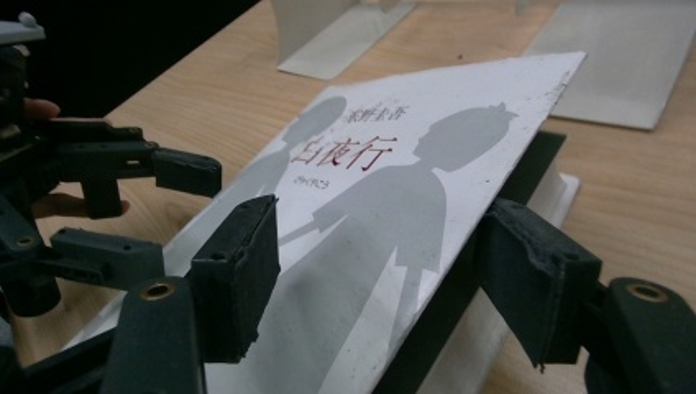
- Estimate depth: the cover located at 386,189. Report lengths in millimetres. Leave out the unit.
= 109
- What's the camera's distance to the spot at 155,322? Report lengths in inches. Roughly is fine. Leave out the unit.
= 2
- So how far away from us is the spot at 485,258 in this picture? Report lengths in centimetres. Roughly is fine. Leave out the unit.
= 9
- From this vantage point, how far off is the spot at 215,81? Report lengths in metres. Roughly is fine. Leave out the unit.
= 0.41
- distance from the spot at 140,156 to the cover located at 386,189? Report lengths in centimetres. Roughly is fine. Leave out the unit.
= 16
